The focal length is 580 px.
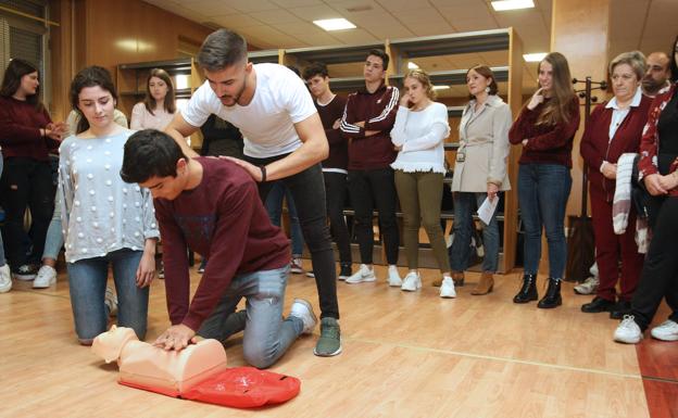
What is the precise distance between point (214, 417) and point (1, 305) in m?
1.94

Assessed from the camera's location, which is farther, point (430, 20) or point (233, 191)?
point (430, 20)

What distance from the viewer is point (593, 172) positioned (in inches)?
124

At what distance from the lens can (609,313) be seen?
3.03 m

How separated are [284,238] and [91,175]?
817mm

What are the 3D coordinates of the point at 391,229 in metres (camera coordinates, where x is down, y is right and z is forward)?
(0.13, 0.33, 3.69)

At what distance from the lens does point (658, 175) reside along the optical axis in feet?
8.37

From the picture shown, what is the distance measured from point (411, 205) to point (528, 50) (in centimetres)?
636

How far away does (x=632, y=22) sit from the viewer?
291 inches

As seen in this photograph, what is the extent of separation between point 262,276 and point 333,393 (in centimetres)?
49

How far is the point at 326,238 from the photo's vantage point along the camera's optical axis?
228 cm

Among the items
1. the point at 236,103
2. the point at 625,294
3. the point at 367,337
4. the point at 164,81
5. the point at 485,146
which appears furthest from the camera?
the point at 164,81

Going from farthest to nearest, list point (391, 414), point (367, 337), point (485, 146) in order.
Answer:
point (485, 146) > point (367, 337) > point (391, 414)

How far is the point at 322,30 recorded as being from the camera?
26.6 ft

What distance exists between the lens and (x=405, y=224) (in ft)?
11.9

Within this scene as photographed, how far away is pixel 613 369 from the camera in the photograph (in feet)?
6.90

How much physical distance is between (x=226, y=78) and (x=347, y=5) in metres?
5.49

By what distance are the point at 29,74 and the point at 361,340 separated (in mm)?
2948

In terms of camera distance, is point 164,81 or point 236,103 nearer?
point 236,103

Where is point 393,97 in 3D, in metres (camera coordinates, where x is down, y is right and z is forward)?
(-0.72, 0.35, 3.78)

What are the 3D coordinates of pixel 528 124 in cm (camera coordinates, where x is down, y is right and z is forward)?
(-47, 105, 323)

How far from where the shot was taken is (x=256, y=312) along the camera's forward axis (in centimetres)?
204

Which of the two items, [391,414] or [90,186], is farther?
[90,186]
